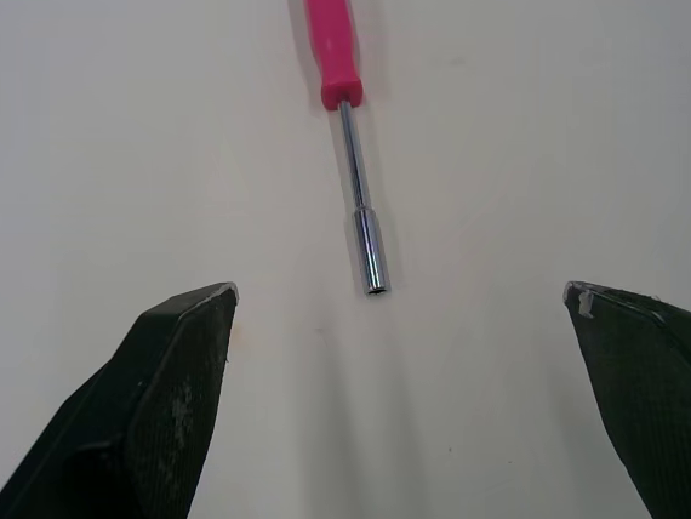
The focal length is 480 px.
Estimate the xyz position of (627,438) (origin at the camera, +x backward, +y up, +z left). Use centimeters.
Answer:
(-7.9, -3.0, -4.7)

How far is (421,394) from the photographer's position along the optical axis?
0.558 ft

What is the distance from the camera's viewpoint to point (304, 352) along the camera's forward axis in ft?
0.59

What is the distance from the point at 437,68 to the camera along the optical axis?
219 millimetres

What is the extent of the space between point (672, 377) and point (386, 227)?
0.439 ft

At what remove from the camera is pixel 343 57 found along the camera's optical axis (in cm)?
20.6

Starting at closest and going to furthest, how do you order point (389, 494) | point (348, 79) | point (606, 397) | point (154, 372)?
point (154, 372), point (606, 397), point (389, 494), point (348, 79)

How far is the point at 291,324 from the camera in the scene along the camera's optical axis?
18.3cm

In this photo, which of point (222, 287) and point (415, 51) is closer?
point (222, 287)

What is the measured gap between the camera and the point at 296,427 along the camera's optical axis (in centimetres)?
16.9

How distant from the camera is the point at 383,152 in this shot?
206mm

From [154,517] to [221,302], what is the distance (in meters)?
0.04

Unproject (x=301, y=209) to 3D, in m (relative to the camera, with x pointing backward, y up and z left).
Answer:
(-0.199, 0.021, 0.018)

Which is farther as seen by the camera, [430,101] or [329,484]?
[430,101]

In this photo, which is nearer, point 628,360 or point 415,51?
point 628,360

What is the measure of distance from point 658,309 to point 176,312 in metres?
0.08

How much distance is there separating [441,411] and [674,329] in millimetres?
108

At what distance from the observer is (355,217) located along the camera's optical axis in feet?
0.63

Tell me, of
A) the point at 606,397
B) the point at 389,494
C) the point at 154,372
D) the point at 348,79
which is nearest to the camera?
the point at 154,372

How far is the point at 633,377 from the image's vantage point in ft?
0.25

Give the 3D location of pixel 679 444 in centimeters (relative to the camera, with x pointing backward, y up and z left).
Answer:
(-6.6, -2.6, -4.8)

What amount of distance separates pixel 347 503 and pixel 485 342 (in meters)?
0.07
